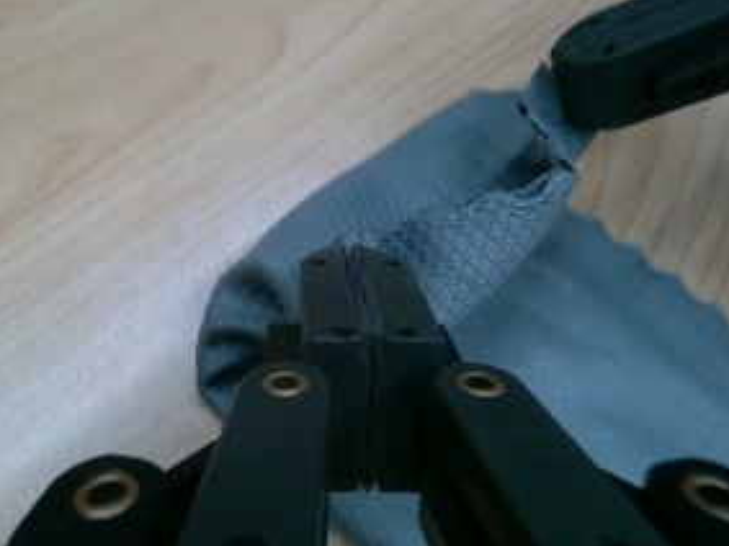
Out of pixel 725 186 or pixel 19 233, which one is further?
pixel 725 186

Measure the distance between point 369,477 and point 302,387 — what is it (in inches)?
0.82

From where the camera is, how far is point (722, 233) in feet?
0.646

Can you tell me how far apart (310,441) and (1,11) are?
190mm

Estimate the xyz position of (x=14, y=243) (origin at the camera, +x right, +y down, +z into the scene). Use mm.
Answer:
(-91, -8, 134)

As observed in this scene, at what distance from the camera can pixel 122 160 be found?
154mm

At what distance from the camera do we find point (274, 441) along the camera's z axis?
60 millimetres

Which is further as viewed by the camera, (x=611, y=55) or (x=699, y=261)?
(x=699, y=261)

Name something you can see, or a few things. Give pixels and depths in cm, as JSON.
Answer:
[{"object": "cloth", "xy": [467, 245], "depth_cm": 11.5}]

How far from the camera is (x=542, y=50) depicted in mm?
225

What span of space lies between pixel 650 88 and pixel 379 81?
89 mm

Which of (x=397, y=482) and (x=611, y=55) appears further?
(x=611, y=55)

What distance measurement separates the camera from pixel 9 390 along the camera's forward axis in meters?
0.117

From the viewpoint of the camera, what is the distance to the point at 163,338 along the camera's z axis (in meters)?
0.133

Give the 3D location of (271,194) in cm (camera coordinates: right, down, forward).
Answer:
(-2.7, -2.3, 16.1)

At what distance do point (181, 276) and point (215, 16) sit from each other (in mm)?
106

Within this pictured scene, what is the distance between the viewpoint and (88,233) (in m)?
0.141

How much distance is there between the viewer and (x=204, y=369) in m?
0.122
